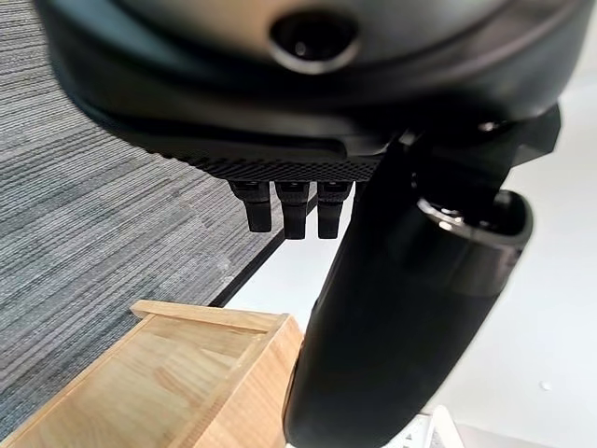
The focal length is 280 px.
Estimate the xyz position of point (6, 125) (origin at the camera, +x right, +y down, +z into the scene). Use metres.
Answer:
(-0.522, -0.187, 0.472)

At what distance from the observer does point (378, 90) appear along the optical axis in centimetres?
4.9

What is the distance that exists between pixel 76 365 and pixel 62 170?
35.4cm

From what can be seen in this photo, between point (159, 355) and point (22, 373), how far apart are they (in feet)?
0.93

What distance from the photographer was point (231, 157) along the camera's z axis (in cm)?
7.3

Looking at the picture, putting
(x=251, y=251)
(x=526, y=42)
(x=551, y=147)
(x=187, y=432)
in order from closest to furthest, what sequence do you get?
(x=526, y=42) < (x=551, y=147) < (x=187, y=432) < (x=251, y=251)

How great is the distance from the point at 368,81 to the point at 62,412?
0.53 meters

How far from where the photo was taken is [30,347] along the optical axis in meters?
0.46

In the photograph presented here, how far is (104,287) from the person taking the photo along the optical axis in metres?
0.55

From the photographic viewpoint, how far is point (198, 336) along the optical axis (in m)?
0.36

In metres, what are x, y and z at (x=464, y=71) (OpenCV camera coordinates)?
(0.025, -0.027, 0.046)

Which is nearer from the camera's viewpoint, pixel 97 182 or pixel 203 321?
pixel 203 321

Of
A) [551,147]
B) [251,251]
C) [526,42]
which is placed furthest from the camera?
[251,251]

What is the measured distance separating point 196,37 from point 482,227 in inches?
2.31

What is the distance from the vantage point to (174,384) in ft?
1.01

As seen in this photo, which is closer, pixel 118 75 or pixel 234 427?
pixel 118 75

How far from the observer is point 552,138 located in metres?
0.07

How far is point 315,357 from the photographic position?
7.0cm

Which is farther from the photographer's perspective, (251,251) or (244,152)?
(251,251)

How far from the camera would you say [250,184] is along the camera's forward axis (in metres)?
0.13

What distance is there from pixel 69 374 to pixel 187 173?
0.46m

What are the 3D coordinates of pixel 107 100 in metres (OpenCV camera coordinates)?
(-0.037, -0.024, 0.051)

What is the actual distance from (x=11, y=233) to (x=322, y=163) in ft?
2.06
